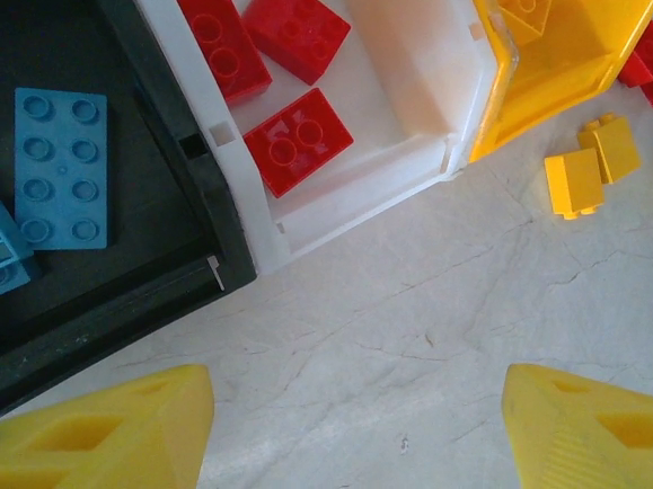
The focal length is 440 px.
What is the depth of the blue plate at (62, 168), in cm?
17.4
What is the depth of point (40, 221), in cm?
16.9
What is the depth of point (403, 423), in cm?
25.4
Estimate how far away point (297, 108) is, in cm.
20.7
